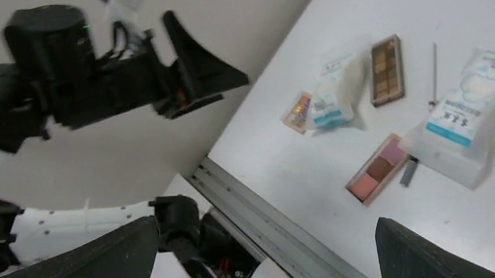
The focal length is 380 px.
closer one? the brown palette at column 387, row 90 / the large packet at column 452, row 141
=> large packet
